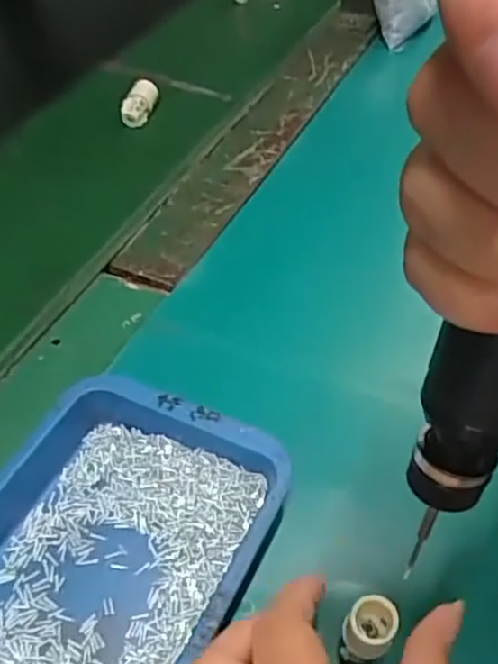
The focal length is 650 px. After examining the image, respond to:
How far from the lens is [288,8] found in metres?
0.777

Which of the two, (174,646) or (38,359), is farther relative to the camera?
(38,359)

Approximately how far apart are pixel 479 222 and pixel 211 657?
0.167 metres

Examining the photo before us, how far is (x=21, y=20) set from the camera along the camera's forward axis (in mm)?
793

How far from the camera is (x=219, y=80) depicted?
2.762 feet

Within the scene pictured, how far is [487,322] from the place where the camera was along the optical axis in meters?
0.143

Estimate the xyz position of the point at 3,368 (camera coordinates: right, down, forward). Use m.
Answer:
(-0.133, 0.021, 0.374)

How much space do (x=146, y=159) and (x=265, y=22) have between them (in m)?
0.336

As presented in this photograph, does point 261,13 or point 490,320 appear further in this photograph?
point 261,13

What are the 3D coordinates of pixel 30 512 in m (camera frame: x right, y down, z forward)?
(-0.100, 0.084, 0.309)

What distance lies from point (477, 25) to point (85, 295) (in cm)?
33.6

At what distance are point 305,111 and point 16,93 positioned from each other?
0.275 metres

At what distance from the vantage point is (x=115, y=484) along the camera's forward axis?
1.030 ft

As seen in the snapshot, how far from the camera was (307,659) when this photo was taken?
193mm

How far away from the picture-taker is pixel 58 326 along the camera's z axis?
396mm

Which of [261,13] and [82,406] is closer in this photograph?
[82,406]

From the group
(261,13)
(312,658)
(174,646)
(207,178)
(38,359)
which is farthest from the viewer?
(261,13)

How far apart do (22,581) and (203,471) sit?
3.55 inches

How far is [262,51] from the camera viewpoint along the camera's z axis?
2.653 feet

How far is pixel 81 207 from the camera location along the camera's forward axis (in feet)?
1.691

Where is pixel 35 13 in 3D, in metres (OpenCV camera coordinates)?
(-0.243, -0.367, 0.827)

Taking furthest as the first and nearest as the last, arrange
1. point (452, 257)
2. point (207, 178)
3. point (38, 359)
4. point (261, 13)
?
point (261, 13)
point (207, 178)
point (38, 359)
point (452, 257)

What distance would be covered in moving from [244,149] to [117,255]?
0.145 meters
